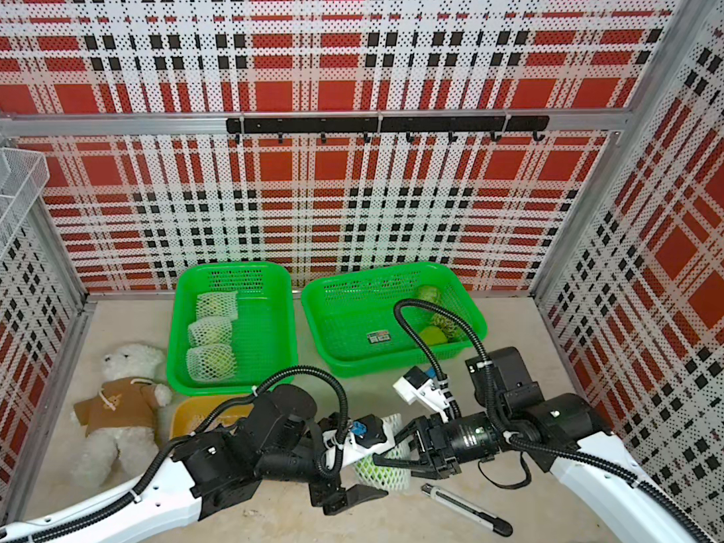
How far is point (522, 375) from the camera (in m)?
0.592
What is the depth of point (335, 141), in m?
0.968
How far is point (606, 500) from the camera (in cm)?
47.4
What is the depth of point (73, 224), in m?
1.110
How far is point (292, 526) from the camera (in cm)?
87.1
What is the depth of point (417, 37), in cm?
81.9
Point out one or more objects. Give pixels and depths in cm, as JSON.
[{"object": "black hook rail", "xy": [366, 126], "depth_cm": 90.0}, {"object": "black pen tool", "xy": [497, 524], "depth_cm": 86.0}]
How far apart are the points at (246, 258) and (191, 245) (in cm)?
14.0
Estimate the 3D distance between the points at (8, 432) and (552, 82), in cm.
122.1
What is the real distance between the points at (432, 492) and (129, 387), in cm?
61.4
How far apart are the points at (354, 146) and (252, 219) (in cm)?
28.6
